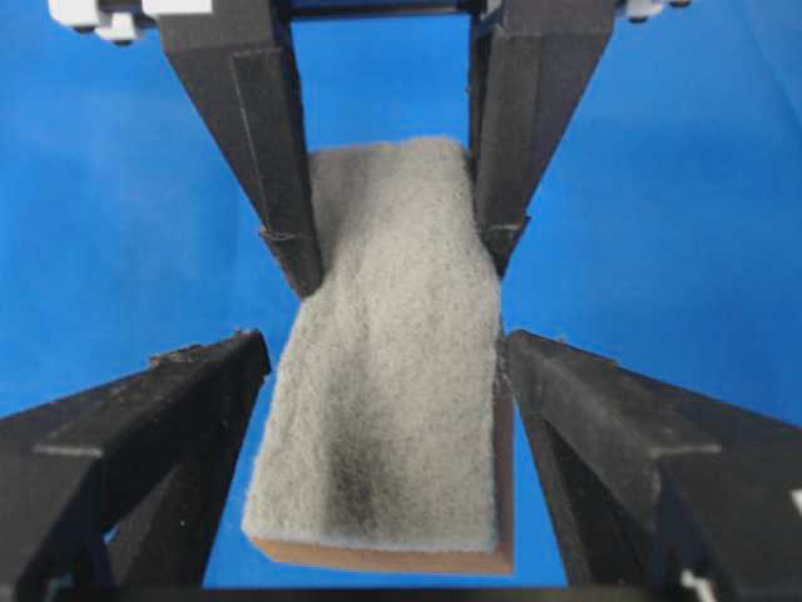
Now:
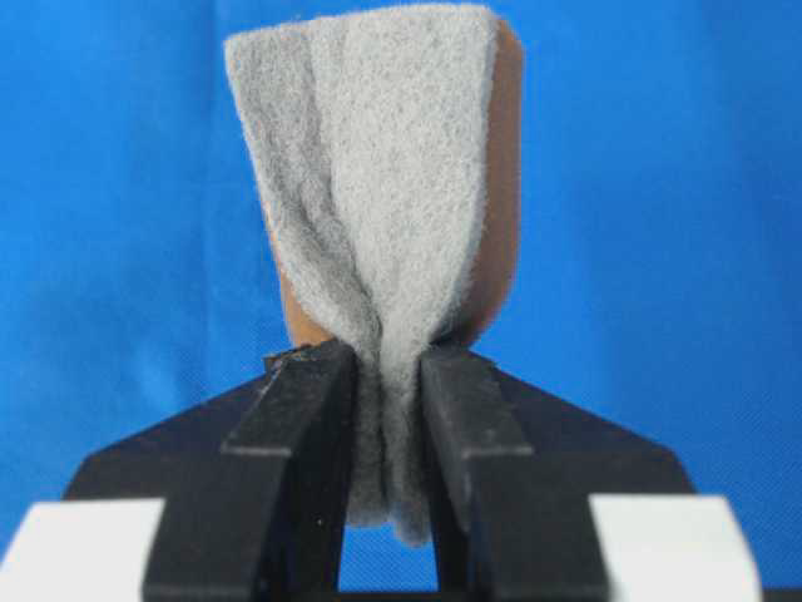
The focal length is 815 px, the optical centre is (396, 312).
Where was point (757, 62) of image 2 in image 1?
[713, 226]
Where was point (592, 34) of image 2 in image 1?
[572, 205]
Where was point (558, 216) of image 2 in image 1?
hidden
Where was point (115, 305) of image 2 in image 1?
hidden
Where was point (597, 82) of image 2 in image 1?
[577, 244]
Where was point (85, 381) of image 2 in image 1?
hidden
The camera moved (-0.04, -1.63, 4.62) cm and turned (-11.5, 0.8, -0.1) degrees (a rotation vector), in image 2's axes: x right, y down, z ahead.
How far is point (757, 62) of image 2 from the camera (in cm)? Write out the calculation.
In image 1: (713, 226)
Lens distortion: small
Without the rotation = (713, 226) rotated by (11.5, -0.8, 0.1) degrees = (713, 56)
Disparity in x = 713 - 757 = -44 px
Pixels from centre = 713 - 396 = 317 px
Depth = (focal length * move right - pixels from centre * move ahead) / disparity = (815 * (-0.04) - 317 * 4.62) / (-44) = (-32.6 - 1464.54) / (-44) = -1497.14 / (-44) = 34.0 cm
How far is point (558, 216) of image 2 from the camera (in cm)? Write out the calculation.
In image 1: hidden, so can't triangulate
Depth ~ 31.3 cm
